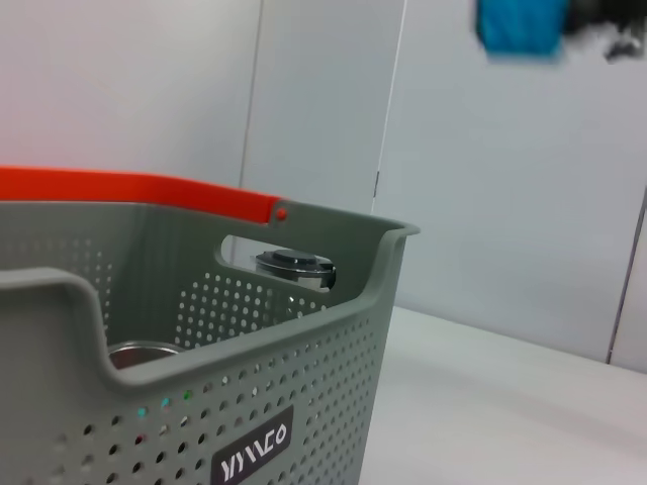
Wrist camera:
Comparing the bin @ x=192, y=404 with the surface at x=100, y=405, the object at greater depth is the bin @ x=192, y=404.
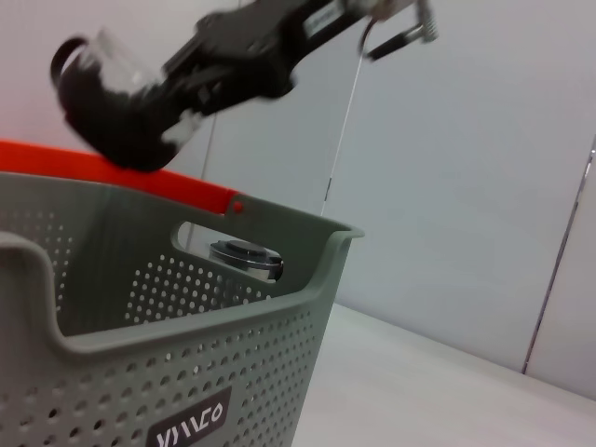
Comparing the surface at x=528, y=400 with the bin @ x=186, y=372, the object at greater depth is the surface at x=528, y=400.
